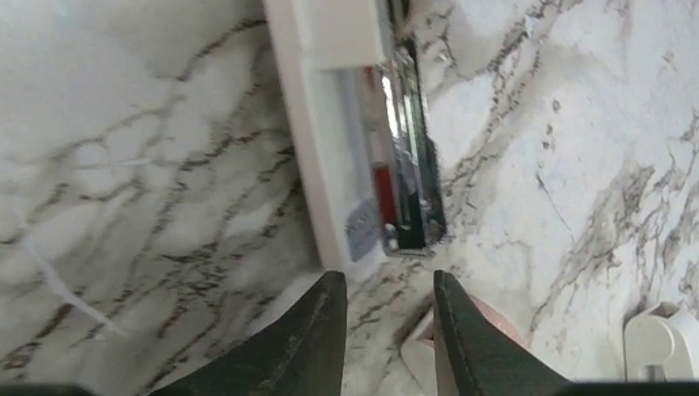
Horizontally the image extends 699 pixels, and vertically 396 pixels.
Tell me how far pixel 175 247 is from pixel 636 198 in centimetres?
24.6

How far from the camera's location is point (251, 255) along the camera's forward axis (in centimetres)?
16.3

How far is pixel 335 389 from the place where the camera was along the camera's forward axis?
0.123 m

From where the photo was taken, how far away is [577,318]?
264 millimetres

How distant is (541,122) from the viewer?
0.801 feet

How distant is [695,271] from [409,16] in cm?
30.4

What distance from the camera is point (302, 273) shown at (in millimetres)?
173

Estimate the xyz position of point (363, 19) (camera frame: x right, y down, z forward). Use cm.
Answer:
(0.4, -4.1, 13.7)

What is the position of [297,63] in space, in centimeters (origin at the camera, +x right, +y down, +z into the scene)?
(-1.2, -3.2, 14.2)

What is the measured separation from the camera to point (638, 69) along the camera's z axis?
0.298 meters

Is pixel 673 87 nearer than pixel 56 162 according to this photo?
No

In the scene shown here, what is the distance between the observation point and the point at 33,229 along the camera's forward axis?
0.133 metres

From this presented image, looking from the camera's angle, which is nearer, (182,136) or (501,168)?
(182,136)

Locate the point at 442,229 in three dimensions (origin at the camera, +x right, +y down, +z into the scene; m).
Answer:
(0.027, 0.009, 0.166)

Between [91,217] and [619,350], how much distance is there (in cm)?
25.9

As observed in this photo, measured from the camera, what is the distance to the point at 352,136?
0.156 m

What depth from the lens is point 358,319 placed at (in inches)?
7.30

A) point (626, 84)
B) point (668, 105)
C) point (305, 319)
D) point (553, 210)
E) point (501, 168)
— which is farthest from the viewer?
point (668, 105)

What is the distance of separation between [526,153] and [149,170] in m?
0.152

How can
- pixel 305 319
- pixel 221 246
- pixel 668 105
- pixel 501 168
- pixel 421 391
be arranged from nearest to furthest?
pixel 305 319, pixel 221 246, pixel 421 391, pixel 501 168, pixel 668 105

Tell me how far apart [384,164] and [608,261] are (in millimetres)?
180

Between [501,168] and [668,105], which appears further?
[668,105]

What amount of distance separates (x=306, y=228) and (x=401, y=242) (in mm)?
31
